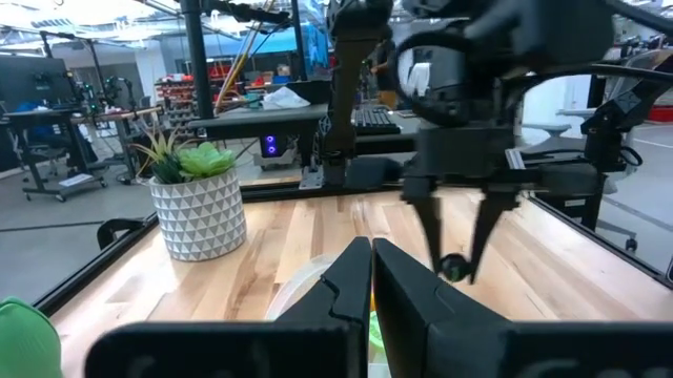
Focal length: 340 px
Are my fingertips within 0.2 m of the small green lime-like fruit at (x=28, y=336)?
=> no
